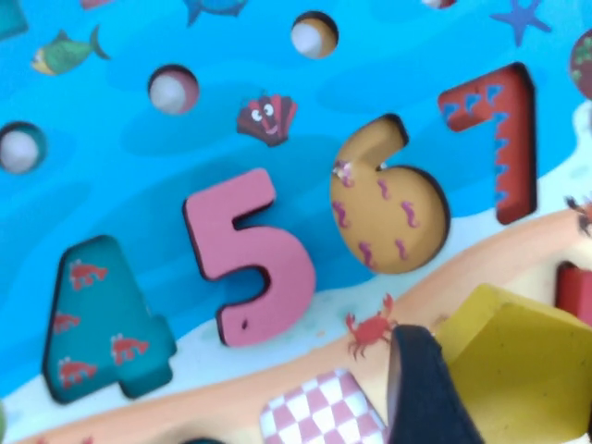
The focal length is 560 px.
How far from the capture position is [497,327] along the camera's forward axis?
0.367 feet

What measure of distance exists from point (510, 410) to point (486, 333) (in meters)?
0.018

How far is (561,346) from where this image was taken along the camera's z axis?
11.4 cm

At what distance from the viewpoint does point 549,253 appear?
6.50 inches

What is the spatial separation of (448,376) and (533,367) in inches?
1.25

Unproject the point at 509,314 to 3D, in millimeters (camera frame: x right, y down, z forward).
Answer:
(42, 17, 112)

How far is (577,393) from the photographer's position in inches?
4.59

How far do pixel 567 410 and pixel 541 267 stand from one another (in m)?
0.056

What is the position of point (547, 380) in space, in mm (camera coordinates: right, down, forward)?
(51, 31, 115)

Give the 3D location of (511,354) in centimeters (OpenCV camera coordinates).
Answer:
(4.3, 2.5, 11.3)

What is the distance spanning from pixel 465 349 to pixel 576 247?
0.248 ft

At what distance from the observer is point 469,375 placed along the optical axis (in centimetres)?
11.2

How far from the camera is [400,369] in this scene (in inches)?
3.74

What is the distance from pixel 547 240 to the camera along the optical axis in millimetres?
165

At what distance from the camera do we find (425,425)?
0.257 feet

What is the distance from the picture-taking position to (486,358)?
0.369 feet
